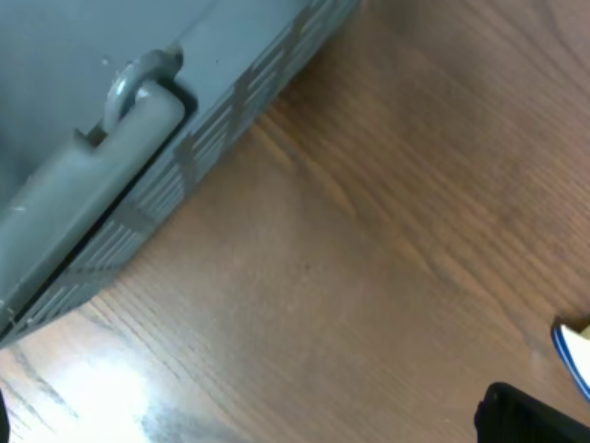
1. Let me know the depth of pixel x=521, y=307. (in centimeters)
39.8
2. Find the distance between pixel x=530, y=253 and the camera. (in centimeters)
40.4
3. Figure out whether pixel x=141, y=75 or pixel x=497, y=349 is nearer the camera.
pixel x=141, y=75
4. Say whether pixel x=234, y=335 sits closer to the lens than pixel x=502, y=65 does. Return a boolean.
true
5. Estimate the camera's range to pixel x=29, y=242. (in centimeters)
12.9
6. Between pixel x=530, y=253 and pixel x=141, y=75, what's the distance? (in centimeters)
35.2
